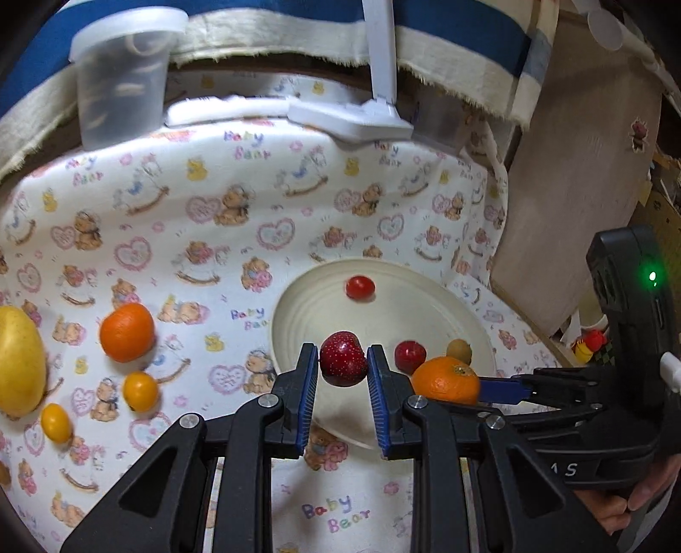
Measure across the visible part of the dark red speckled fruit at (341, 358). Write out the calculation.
Actual size ≈ 2.6 cm
Edge pixels: (333, 333), (350, 386)
Size in pixels = √((350 - 333)² + (386 - 333)²) = 56 px
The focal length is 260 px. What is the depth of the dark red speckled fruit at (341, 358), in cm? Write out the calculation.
Depth = focal length · actual size / size in pixels = 260 · 2.6 / 56 = 12.1 cm
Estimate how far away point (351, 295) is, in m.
0.250
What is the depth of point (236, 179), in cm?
17.8
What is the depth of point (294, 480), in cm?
12.6
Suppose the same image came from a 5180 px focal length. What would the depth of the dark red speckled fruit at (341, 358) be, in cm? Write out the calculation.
Depth = focal length · actual size / size in pixels = 5180 · 2.6 / 56 = 240.5 cm
